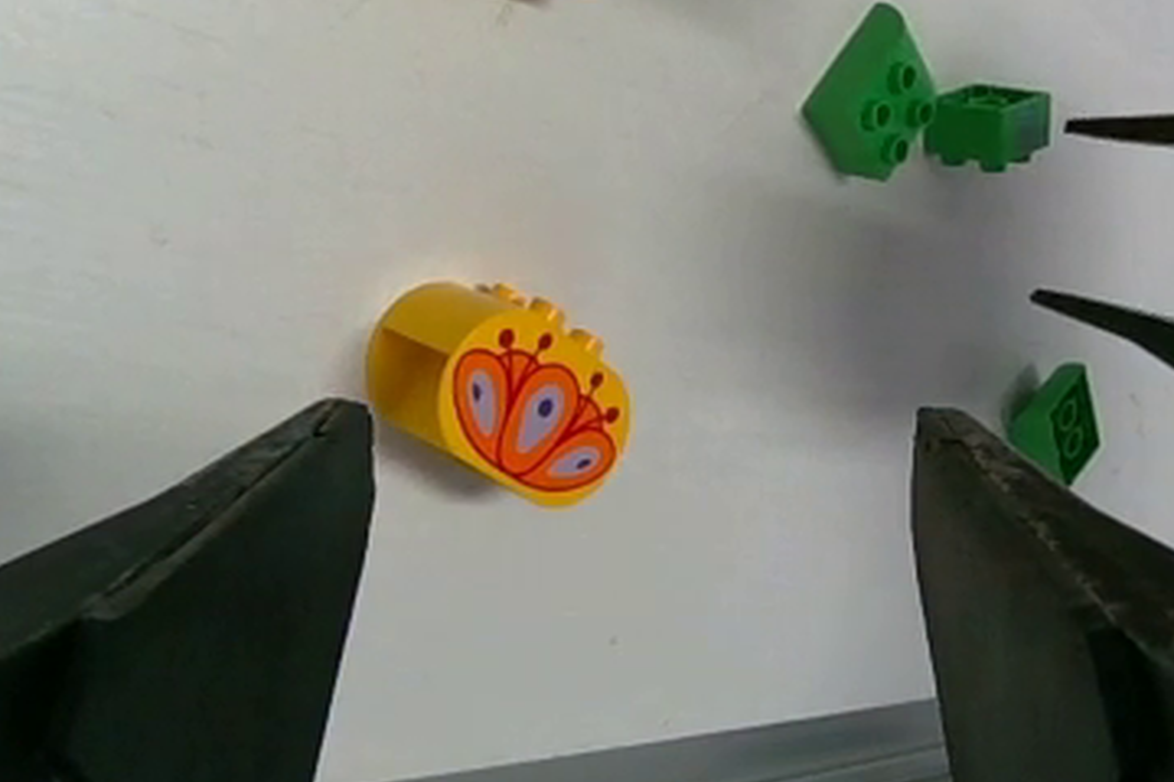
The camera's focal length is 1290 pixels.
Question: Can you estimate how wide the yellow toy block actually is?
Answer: The physical width of the yellow toy block comes out to 4cm.

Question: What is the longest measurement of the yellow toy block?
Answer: The length of the yellow toy block is about 7cm.

